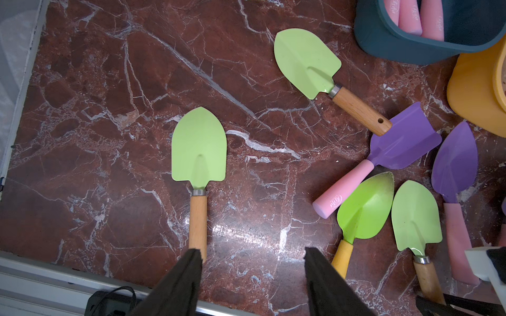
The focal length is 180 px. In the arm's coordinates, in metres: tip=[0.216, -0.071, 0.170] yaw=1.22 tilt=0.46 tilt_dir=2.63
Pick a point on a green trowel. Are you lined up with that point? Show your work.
Green trowel: at (308, 63)
Spot straight below the gripper: (243, 192)
Error right in the picture ≈ 0.094 m
Error up in the picture ≈ 0.174 m
Picture right, in the arm's axes = (cos(yaw), sin(yaw)) = (cos(1.22), sin(1.22)) = (0.344, 0.939)
Picture up, in the arm's axes = (-sin(yaw), cos(yaw)) = (-0.939, 0.344)
Move = error right × picture right + error up × picture up = 0.094 × (0.344, 0.939) + 0.174 × (-0.939, 0.344) = (-0.131, 0.148) m
Target = tip + move = (0.216, -0.071) + (-0.131, 0.148) = (0.085, 0.077) m
Length of the move = √((-0.131)² + 0.148²) = 0.198 m
Lined up (within 0.02 m)? 0.198 ≥ 0.02, so no
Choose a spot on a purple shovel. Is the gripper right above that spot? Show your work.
Purple shovel: at (456, 162)
Spot straight below the gripper: (243, 192)
Error right in the picture ≈ 0.322 m
Error up in the picture ≈ 0.039 m
Picture right, in the arm's axes = (cos(yaw), sin(yaw)) = (cos(1.22), sin(1.22)) = (0.344, 0.939)
Picture up, in the arm's axes = (-sin(yaw), cos(yaw)) = (-0.939, 0.344)
Move = error right × picture right + error up × picture up = 0.322 × (0.344, 0.939) + 0.039 × (-0.939, 0.344) = (0.074, 0.316) m
Target = tip + move = (0.216, -0.071) + (0.074, 0.316) = (0.290, 0.245) m
Length of the move = √(0.074² + 0.316²) = 0.325 m
Lined up (within 0.02 m)? 0.325 ≥ 0.02, so no
